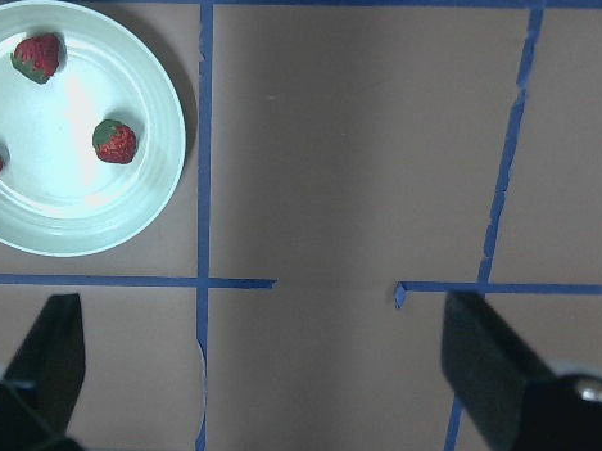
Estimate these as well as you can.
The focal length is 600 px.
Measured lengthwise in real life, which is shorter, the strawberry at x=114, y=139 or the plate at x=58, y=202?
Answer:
The strawberry.
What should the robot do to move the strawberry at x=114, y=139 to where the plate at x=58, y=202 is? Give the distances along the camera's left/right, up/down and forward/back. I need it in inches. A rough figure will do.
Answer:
Left 2 inches, down 2 inches, forward 2 inches.
